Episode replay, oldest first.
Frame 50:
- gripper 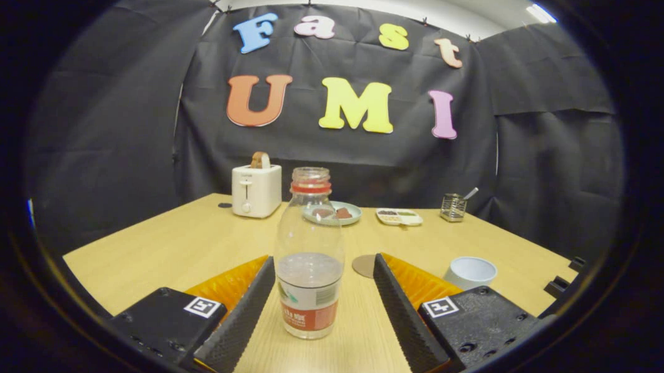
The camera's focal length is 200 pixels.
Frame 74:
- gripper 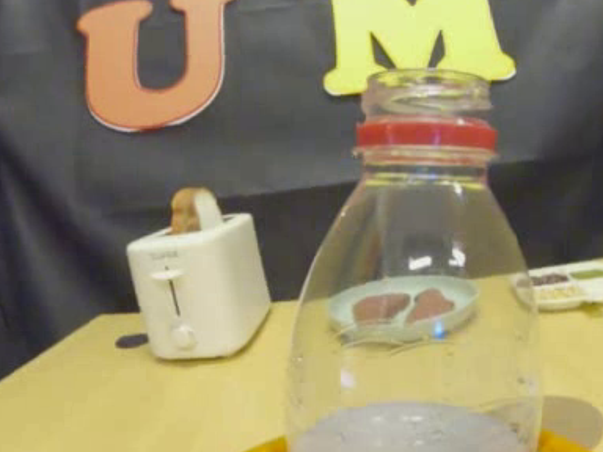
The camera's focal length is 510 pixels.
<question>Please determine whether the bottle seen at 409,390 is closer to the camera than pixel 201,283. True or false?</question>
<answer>true</answer>
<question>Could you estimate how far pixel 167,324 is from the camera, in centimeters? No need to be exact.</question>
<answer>58</answer>
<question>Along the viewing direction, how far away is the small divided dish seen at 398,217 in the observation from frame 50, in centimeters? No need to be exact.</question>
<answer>67</answer>
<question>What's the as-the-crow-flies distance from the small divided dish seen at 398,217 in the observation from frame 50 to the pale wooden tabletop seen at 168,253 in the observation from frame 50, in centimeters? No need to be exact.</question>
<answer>67</answer>
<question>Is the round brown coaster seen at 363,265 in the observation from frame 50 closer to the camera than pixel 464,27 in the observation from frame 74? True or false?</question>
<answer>true</answer>
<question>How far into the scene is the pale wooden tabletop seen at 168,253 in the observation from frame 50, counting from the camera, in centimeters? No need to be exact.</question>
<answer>26</answer>
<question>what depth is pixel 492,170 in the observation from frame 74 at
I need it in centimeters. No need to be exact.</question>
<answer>81</answer>
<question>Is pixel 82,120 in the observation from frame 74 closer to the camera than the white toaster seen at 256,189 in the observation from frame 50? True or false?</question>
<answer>false</answer>
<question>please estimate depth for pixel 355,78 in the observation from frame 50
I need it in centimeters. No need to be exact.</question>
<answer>84</answer>
